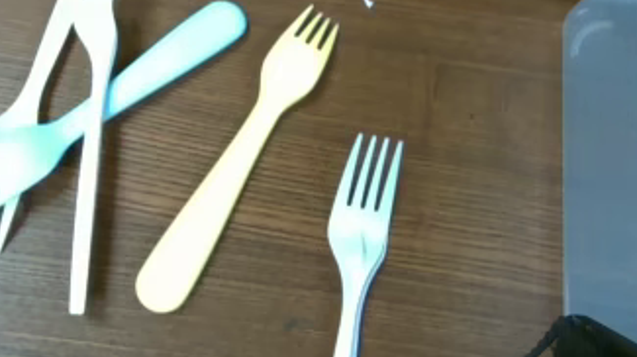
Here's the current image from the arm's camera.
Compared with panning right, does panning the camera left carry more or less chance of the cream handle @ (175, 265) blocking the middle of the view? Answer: More
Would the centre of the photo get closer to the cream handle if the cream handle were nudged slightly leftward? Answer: No
